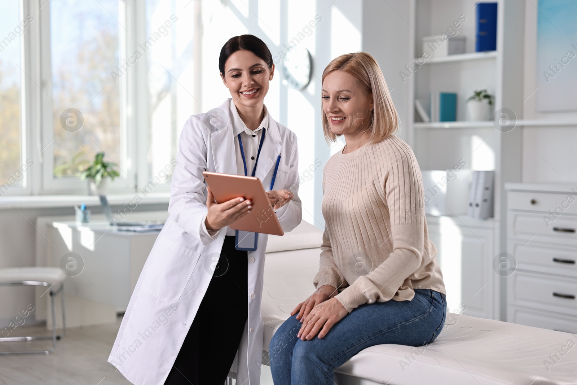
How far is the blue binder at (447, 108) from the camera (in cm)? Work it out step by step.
Edges: (448, 92), (447, 121)
True size ≈ 19.6 cm
Size in the image = √((448 - 447)² + (121 - 92)²) = 29 px
Focal length ≈ 540 px
Depth = focal length × true size / size in the image = 540 × 19.6 / 29 = 365.0 cm
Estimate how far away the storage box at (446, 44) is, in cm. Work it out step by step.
Edges: (422, 47), (465, 43)
True size ≈ 28.9 cm
Size in the image = √((465 - 422)² + (47 - 43)²) = 43 px
Depth = focal length × true size / size in the image = 540 × 28.9 / 43 = 362.9 cm
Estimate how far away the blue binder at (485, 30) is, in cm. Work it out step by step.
Edges: (487, 2), (486, 51)
True size ≈ 30.4 cm
Size in the image = √((487 - 486)² + (51 - 2)²) = 49 px
Depth = focal length × true size / size in the image = 540 × 30.4 / 49 = 335.0 cm
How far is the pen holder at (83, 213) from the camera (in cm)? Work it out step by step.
Edges: (82, 203), (82, 223)
True size ≈ 12.8 cm
Size in the image = 223 - 203 = 20 px
Depth = focal length × true size / size in the image = 540 × 12.8 / 20 = 345.6 cm
